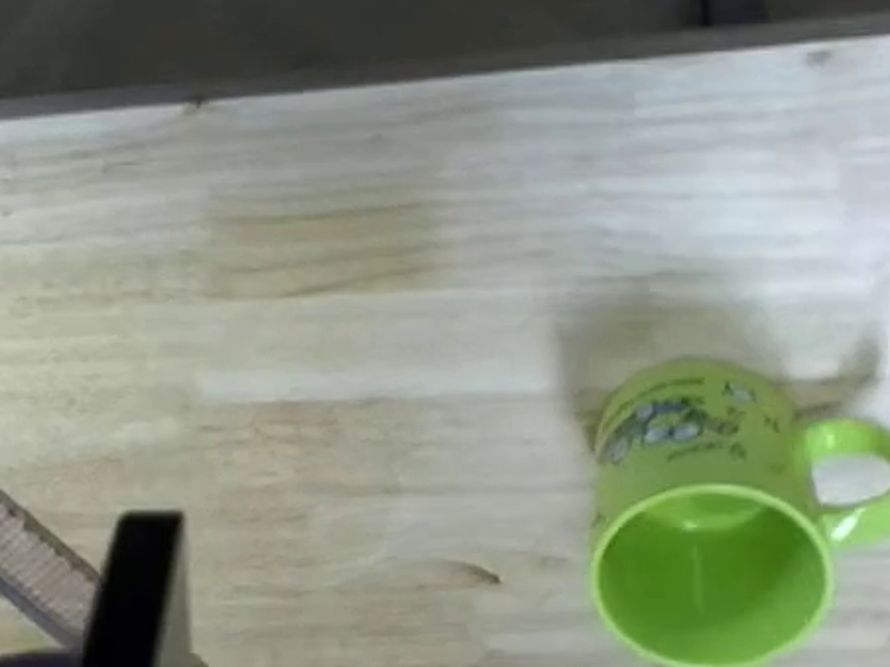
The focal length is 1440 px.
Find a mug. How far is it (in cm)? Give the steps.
Pixel: (707, 526)
Edge pixels: (599, 408), (829, 599)
Apparent size = sqrt((829 - 599)^2 + (599 - 408)^2) = 299 px
Physical size ≈ 11.5 cm
Depth = focal length * physical size / apparent size = 1440 * 11.5 / 299 = 55.4 cm
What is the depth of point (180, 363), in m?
0.63
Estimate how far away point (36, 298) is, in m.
0.63
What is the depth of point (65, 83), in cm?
132.8
